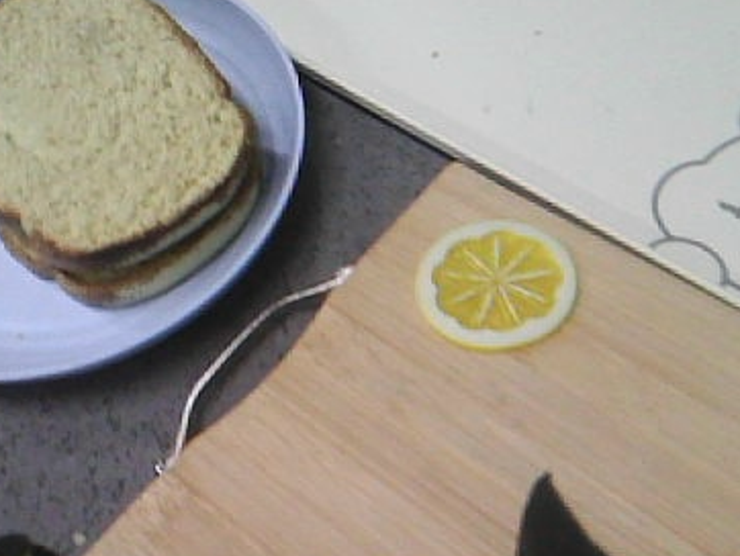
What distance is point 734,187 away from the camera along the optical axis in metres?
0.418

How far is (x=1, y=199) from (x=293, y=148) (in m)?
0.119

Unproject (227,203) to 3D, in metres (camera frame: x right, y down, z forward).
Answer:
(-0.057, -0.030, 0.404)

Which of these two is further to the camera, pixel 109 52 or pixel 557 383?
pixel 109 52

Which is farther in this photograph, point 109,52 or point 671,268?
point 109,52

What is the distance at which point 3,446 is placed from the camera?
387 millimetres

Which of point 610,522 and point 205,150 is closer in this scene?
point 610,522

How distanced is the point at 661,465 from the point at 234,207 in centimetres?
18.7

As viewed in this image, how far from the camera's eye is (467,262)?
0.390m

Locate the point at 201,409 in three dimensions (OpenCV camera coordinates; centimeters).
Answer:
(-6.6, 5.1, 38.7)

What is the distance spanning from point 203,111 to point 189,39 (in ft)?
0.124

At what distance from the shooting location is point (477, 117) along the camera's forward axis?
448 millimetres

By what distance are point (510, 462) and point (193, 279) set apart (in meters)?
0.150

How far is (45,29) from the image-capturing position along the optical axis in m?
0.419

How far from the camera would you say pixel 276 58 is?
0.440 m

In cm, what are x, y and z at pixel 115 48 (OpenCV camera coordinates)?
(-10.6, -9.6, 41.5)

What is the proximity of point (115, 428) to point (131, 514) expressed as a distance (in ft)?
0.157

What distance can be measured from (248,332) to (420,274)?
0.232 ft

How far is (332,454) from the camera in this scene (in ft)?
1.170

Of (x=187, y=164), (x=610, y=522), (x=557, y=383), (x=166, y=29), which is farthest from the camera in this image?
(x=166, y=29)

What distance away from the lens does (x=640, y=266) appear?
38.7 centimetres

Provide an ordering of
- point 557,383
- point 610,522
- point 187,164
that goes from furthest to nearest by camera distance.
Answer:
point 187,164 → point 557,383 → point 610,522

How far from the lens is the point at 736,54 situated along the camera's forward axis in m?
0.454
